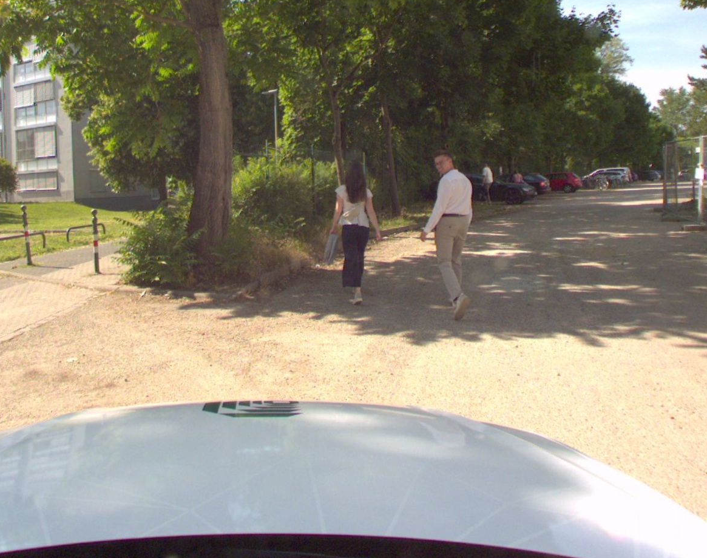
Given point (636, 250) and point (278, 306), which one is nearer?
point (278, 306)

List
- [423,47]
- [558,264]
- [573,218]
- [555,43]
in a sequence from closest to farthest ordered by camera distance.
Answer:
[558,264], [423,47], [573,218], [555,43]

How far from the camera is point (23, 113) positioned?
3672cm

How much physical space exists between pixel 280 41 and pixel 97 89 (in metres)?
2.98

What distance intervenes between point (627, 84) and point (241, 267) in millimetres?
76258

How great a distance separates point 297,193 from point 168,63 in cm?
460

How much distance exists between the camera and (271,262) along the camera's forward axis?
8.77 m

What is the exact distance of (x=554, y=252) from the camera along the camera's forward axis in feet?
36.8

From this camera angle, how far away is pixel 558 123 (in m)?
52.2

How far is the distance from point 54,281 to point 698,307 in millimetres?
8142

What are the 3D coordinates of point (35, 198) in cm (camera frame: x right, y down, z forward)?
(-2192, -516, 3698)

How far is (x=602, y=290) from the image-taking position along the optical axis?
7.99 m

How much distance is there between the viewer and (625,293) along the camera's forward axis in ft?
25.6

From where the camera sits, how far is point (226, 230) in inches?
335

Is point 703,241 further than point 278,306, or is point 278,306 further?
point 703,241

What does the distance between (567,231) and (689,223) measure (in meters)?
3.23

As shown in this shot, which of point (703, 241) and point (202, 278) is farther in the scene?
point (703, 241)

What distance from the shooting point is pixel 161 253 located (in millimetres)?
7803

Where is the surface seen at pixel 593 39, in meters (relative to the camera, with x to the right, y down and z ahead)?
(7.56, -7.67, 19.79)

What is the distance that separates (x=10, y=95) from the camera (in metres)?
36.7

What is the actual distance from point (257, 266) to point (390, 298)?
6.37 ft

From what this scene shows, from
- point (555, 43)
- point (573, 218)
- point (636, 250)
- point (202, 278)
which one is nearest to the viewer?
point (202, 278)

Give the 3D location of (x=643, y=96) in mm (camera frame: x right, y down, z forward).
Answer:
(32706, -21227, 73258)
